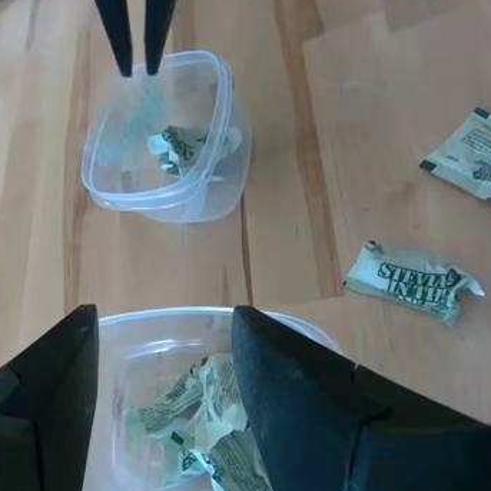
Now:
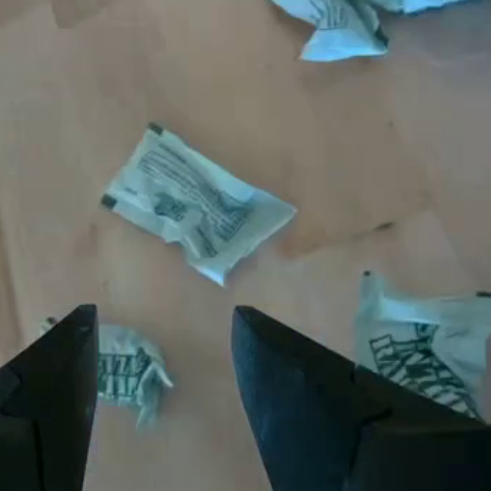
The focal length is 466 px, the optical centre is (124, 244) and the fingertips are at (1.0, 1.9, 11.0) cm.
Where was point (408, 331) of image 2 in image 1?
out of view
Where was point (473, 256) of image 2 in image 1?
out of view
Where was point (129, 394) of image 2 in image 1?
[436, 300]
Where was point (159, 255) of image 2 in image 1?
[473, 208]
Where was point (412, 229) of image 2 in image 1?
out of view
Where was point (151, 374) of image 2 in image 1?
[464, 285]
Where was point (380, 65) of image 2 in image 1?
out of view
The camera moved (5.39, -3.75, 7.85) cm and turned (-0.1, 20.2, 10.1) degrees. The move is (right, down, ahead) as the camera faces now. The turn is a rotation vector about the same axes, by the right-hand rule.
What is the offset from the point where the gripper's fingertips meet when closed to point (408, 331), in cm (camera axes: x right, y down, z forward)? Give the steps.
In image 1: out of view, so can't triangulate
Depth by eye ≈ 11.4 cm
Right of the camera = (x - centre x) * depth / focal length = (408 - 124) * 11.4 / 466 = 6.9 cm
Down from the camera = (y - centre y) * depth / focal length = (331 - 244) * 11.4 / 466 = 2.1 cm
From the fingertips = (right, down, depth) - fingertips = (6.9, 2.1, 11.4) - (1.0, 1.9, 11.0) = (5.9, 0.2, 0.4) cm
Between the fingers? no
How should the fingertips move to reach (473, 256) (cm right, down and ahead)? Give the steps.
In image 1: out of view, so can't triangulate
Depth by eye ≈ 11.8 cm
Right of the camera ≈ 9.0 cm
Down from the camera ≈ 0.3 cm
From the fingertips = (right, down, depth) - fingertips = (9.0, 0.3, 11.8) - (1.0, 1.9, 11.0) = (8.0, -1.6, 0.8) cm
Between the fingers? no
